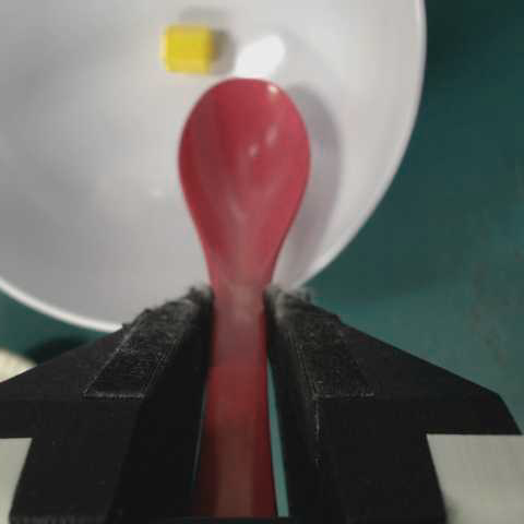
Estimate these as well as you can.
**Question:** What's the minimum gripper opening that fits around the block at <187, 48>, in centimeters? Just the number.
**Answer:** 1.7

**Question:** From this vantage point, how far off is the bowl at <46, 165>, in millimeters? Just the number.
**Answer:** 225

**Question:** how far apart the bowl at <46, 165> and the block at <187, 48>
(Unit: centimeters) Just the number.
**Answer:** 5.8

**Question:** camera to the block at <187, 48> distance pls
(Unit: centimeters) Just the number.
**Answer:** 21.7

